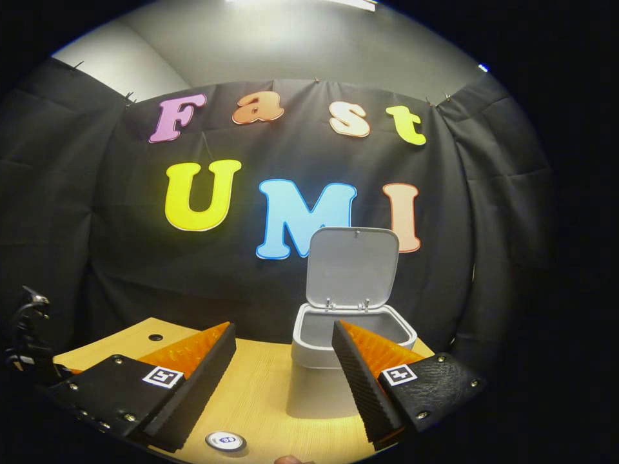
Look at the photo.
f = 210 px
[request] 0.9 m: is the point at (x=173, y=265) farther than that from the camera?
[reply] No
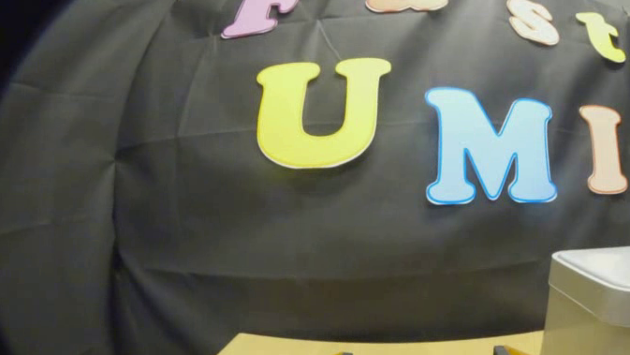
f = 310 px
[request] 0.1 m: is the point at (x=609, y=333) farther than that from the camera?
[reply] Yes
